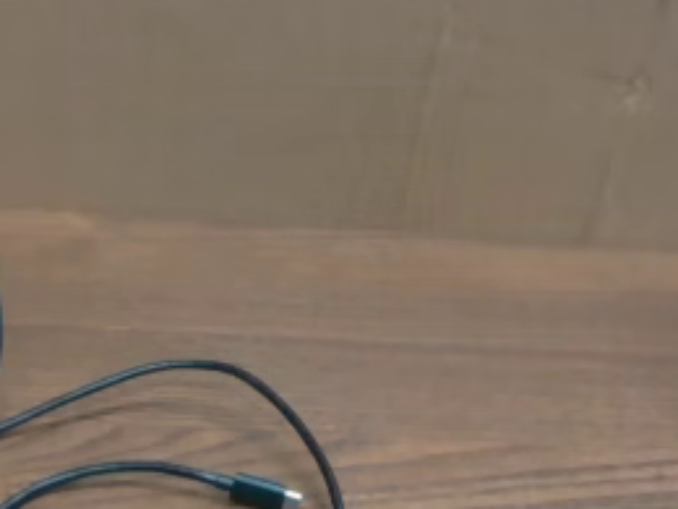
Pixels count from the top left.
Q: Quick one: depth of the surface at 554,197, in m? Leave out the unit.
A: 0.650
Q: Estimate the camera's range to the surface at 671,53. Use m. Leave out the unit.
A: 0.618
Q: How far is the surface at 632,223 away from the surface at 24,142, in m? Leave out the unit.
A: 0.448
